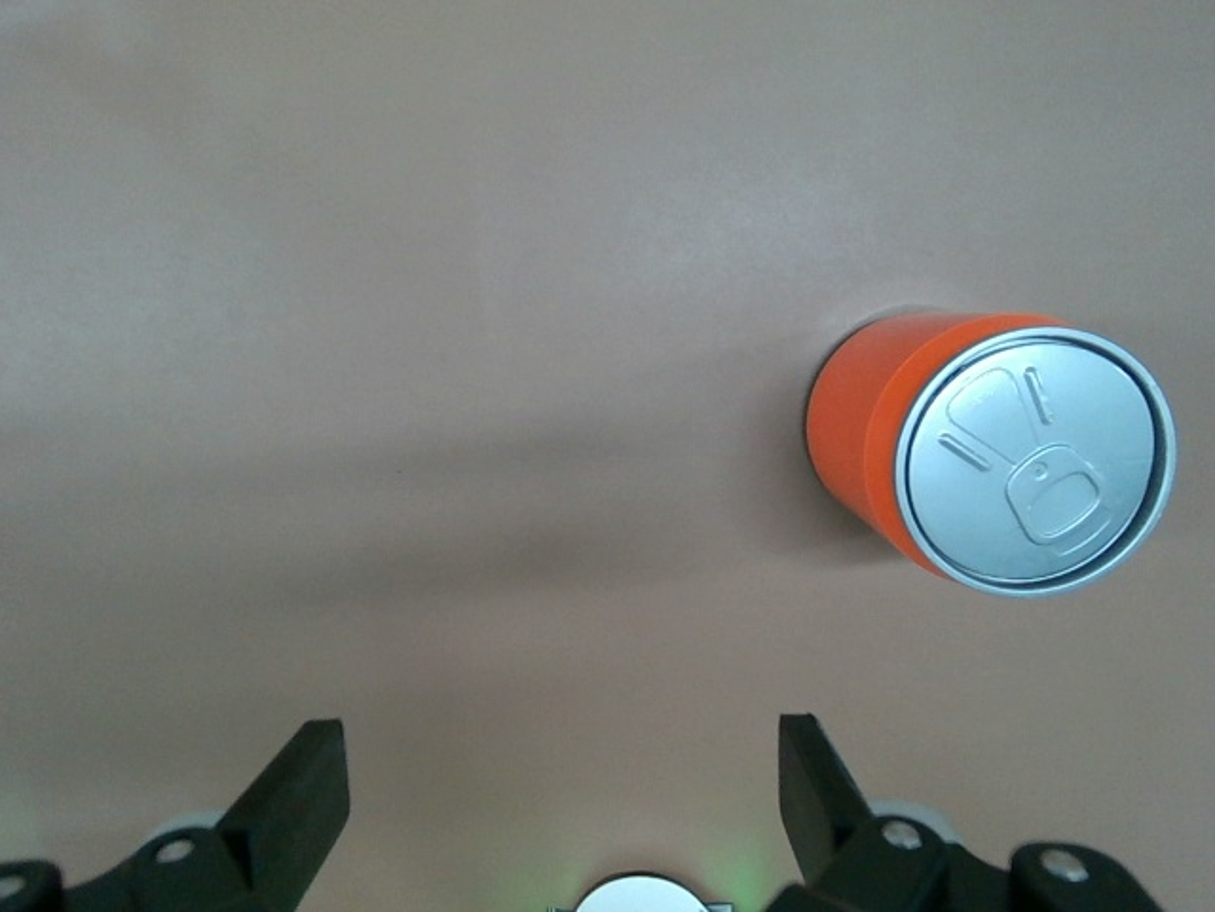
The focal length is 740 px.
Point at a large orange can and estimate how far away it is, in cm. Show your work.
Position in the image: (1001, 445)
Edges: (988, 589), (994, 314)
Size in pixels = √((994 - 988)² + (589 - 314)²) = 275 px
True size ≈ 16.9 cm
Depth = focal length × true size / size in pixels = 740 × 16.9 / 275 = 45.5 cm
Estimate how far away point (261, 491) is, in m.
0.662
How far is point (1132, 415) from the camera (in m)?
0.430
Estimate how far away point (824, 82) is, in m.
0.580
